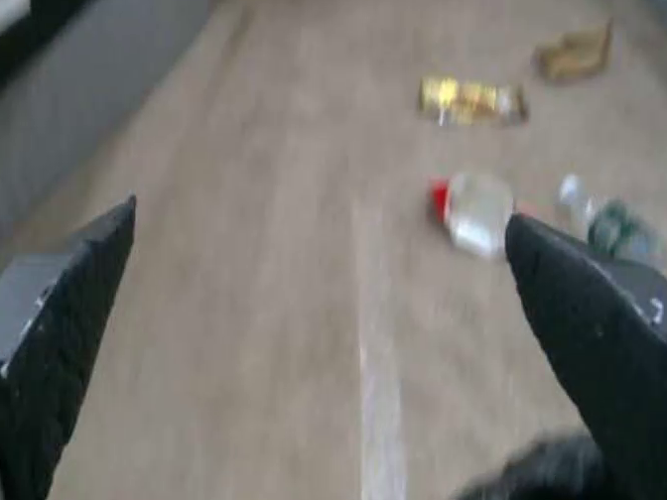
Of point (625, 108) and point (471, 280), the one farther from the camera is point (625, 108).
Going straight from point (625, 108) to point (471, 280) covers 56 cm.
By my estimate, point (635, 62) is 116 cm from the camera.
Of point (243, 19) and point (484, 75), the more remote from the camera is point (243, 19).
